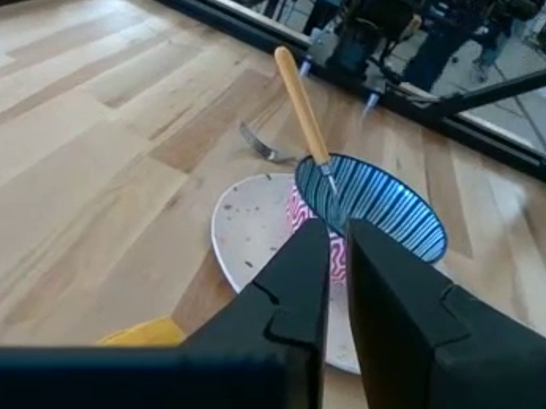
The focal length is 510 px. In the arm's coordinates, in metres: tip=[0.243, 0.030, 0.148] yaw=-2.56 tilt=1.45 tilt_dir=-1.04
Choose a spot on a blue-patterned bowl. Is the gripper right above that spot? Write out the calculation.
Blue-patterned bowl: at (374, 198)
Spot straight below the gripper: below the image
Error right in the image ≈ 0.102 m
Error up in the image ≈ 0.255 m
Image right, in the arm's axes = (cos(yaw), sin(yaw)) = (cos(-2.56), sin(-2.56)) = (-0.836, -0.549)
Image up, in the arm's axes = (-sin(yaw), cos(yaw)) = (0.549, -0.836)
Move = error right × image right + error up × image up = 0.102 × (-0.836, -0.549) + 0.255 × (0.549, -0.836) = (0.055, -0.269) m
New position = tip + move = (0.243, 0.030) + (0.055, -0.269) = (0.298, -0.239) m
Length of the move = √(0.055² + (-0.269)²) = 0.275 m
Lined up (within 0.02 m)? 0.275 ≥ 0.02, so no
